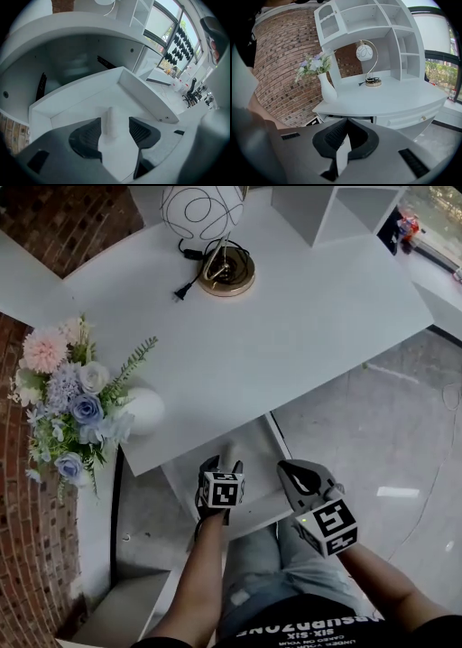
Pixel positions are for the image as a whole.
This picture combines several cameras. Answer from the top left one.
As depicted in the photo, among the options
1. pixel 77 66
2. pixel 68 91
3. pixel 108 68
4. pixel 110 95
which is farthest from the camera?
pixel 77 66

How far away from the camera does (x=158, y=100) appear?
154mm

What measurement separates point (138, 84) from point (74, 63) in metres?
0.684

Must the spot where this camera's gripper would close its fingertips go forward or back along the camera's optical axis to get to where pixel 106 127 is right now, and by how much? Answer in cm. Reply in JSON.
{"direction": "forward", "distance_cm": 3.4}

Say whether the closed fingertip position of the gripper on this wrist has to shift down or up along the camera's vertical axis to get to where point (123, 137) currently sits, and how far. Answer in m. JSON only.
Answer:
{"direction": "down", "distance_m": 0.083}

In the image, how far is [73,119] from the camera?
0.132m

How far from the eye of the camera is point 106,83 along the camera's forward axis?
0.210 metres

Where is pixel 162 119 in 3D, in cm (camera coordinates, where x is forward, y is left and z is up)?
(16.3, -18.5, -11.1)

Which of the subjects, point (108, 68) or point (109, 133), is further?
point (108, 68)

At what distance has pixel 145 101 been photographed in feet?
0.640

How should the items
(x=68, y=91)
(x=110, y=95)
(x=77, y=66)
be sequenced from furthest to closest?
(x=77, y=66) > (x=110, y=95) > (x=68, y=91)

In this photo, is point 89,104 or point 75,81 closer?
point 75,81

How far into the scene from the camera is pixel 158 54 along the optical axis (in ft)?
0.863

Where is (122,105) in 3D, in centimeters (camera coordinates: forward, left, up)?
(19.8, -2.6, -5.2)

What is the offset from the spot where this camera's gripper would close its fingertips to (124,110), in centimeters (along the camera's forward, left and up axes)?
(7.8, -2.3, -1.5)

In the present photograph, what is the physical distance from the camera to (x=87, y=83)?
0.469 feet

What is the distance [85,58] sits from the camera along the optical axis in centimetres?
50.0

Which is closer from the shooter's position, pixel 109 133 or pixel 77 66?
pixel 109 133

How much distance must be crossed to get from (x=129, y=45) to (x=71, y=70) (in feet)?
2.210

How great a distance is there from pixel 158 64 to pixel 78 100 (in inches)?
76.96

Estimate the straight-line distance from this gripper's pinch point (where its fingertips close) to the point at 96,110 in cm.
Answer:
9.1

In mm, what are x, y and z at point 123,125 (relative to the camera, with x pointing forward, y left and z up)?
(157, -26, -108)

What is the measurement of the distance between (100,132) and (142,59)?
24.9cm

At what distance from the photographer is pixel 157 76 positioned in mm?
1320

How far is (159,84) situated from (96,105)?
207.3 centimetres

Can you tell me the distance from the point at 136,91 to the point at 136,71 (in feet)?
0.276

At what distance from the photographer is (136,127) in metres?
0.068
